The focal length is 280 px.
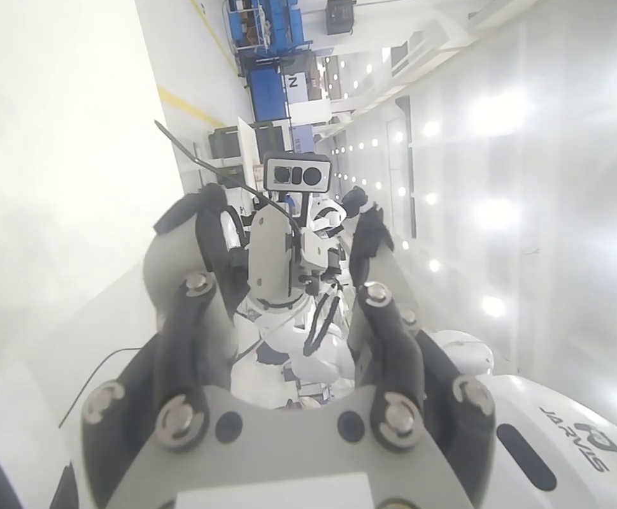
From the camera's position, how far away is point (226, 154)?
3186 millimetres

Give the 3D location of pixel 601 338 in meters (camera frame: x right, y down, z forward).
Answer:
(4.351, 1.195, 4.590)

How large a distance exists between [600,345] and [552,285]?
3.263 feet

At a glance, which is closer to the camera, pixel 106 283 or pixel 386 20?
pixel 106 283

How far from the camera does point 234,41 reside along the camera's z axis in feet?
17.773

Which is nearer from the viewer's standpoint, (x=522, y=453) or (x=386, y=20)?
(x=522, y=453)

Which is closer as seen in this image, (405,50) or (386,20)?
(386,20)

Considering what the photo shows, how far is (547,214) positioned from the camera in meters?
4.973

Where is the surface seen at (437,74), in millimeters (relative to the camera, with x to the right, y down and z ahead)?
(3110, -4412, 6582)

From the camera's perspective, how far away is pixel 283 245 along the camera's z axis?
17.3cm

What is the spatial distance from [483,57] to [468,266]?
4437 mm

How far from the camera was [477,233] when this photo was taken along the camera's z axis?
619.8 centimetres

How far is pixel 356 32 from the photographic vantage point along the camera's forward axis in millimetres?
6026

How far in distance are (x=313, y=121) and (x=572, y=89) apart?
5.192 m

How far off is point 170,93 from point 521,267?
626.3cm

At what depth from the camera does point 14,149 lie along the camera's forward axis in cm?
25.9

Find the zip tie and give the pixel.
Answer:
[192, 155]

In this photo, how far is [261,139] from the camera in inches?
130.05
